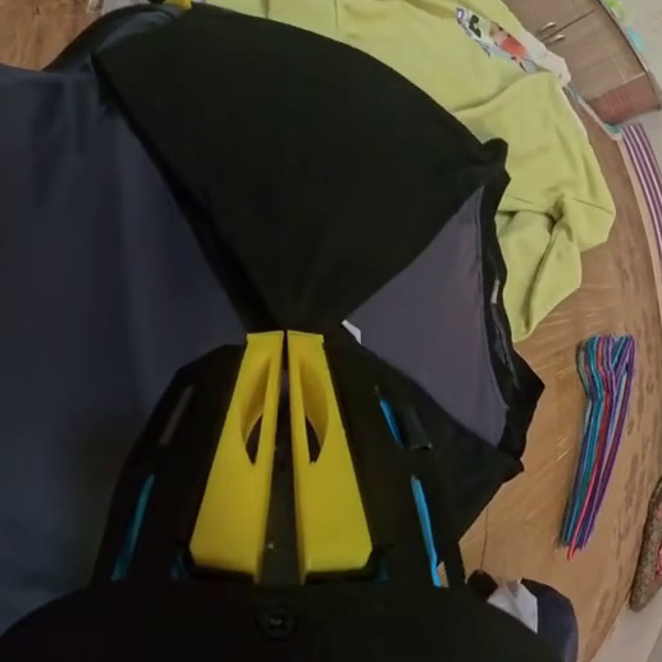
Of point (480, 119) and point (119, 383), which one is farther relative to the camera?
point (480, 119)

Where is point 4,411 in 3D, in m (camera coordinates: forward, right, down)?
(0.136, -0.172, 0.043)

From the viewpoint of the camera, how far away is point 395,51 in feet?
1.020

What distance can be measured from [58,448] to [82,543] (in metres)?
0.059

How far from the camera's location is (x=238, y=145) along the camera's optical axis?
8.65 inches

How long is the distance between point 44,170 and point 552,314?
64.3 centimetres

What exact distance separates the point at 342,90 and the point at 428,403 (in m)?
0.276

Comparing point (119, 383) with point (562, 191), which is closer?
point (119, 383)

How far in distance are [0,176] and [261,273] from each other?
0.178m

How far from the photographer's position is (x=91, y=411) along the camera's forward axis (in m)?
0.164

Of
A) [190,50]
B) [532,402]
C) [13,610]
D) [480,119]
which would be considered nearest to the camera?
[13,610]

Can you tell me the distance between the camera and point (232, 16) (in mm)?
222

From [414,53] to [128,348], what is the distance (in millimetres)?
402

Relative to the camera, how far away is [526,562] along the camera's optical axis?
1.508 ft

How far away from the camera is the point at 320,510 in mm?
66

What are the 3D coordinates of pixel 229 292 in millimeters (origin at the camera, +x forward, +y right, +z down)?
(219, -63, -25)

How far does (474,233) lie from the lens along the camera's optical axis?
0.367 meters

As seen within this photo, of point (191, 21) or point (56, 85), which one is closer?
point (56, 85)

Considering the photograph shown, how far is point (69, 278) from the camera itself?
164 mm

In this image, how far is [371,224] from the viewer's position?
273mm

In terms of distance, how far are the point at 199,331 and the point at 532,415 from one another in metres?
0.399

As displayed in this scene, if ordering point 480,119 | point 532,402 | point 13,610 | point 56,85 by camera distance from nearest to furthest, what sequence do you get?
point 13,610 → point 56,85 → point 480,119 → point 532,402

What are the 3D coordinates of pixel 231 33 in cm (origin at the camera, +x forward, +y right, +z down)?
(21.9, -6.8, -23.6)
